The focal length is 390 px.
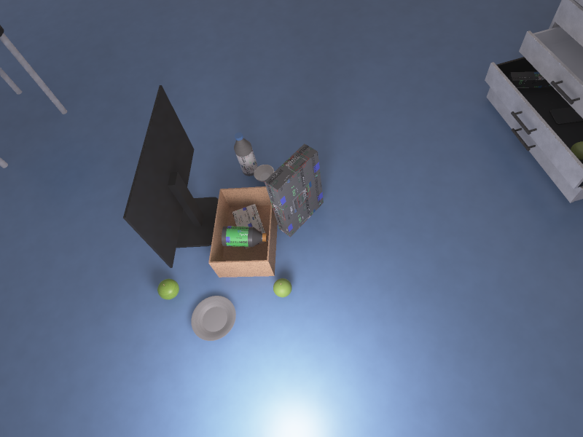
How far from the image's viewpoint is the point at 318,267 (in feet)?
4.49

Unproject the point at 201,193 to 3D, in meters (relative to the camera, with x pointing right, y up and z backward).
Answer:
(-0.367, 0.103, -1.606)

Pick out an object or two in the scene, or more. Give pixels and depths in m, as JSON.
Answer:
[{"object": "bowl", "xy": [263, 172], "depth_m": 1.613}, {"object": "plate", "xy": [213, 318], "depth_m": 1.316}, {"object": "bottle", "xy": [242, 236], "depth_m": 1.334}]

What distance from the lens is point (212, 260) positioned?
1.32m

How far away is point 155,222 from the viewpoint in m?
1.19

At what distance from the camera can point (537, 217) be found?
4.454ft

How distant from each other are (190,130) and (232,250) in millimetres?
680

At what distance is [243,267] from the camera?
1319 mm

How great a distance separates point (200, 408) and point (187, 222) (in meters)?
0.67

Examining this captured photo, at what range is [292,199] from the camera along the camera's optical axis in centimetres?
130.0

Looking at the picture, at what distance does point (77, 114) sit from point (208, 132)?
0.73 metres

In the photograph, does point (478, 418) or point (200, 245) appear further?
point (200, 245)

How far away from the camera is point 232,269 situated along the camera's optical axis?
133.2 cm

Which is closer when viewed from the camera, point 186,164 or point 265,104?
point 186,164

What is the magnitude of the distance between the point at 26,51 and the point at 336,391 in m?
2.56

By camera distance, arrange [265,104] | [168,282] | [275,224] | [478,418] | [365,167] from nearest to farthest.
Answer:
[478,418]
[168,282]
[275,224]
[365,167]
[265,104]

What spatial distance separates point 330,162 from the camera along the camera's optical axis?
5.260 ft

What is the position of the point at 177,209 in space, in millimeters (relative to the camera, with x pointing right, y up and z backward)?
(-392, 31, -1355)
